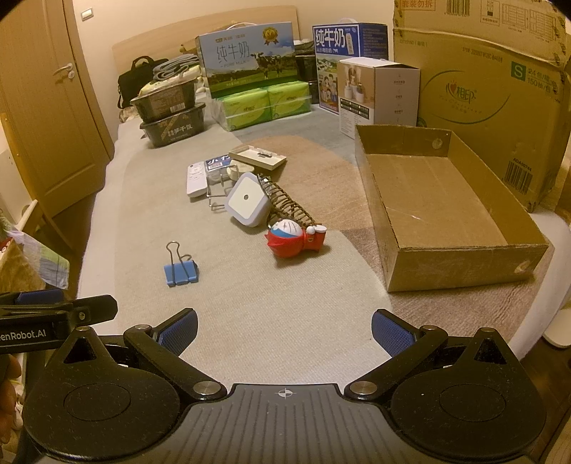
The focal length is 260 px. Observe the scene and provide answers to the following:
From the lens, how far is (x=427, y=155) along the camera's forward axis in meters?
0.476

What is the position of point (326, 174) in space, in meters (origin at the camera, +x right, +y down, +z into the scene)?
(0.074, -0.129, 0.458)

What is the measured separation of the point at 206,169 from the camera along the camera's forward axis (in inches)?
18.47

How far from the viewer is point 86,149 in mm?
1426

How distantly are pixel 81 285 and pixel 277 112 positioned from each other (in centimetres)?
64.9

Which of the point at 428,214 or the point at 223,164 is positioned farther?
the point at 223,164

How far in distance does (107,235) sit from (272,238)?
1.082 ft

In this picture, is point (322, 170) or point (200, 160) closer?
point (322, 170)

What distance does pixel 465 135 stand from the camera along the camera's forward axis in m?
0.403

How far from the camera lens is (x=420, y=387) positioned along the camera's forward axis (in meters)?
0.053

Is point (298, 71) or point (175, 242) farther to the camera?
point (298, 71)

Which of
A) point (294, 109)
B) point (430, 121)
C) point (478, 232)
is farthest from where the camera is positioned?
point (294, 109)

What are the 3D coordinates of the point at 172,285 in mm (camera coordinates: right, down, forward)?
(-141, 48, 315)

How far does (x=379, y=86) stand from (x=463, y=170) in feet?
0.741

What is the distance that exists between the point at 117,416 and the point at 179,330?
0.063 meters

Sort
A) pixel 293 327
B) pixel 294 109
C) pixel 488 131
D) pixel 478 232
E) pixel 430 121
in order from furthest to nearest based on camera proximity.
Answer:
pixel 294 109, pixel 430 121, pixel 488 131, pixel 478 232, pixel 293 327

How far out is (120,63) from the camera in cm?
116.0

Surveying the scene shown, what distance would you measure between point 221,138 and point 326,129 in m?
0.274

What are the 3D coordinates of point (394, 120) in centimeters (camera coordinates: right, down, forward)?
(23.1, -26.6, 48.3)

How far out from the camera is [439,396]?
0.158 ft

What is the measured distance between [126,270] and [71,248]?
4.081 ft

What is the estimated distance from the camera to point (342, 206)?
389 mm

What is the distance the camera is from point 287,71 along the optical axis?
678 millimetres
